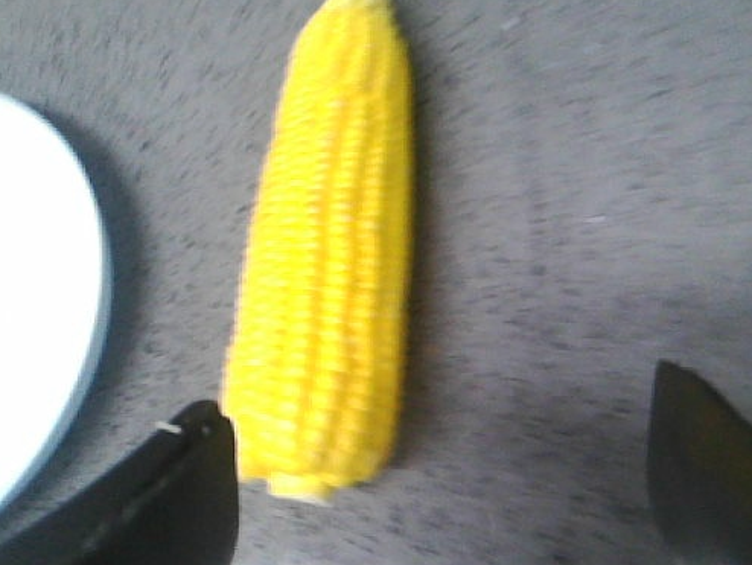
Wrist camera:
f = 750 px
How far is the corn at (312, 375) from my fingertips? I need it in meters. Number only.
0.092

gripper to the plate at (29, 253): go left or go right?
left

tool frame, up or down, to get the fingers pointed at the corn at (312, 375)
down

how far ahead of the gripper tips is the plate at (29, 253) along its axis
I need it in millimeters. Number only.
159

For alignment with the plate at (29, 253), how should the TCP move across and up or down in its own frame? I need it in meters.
0.152 to the left, then 0.029 down

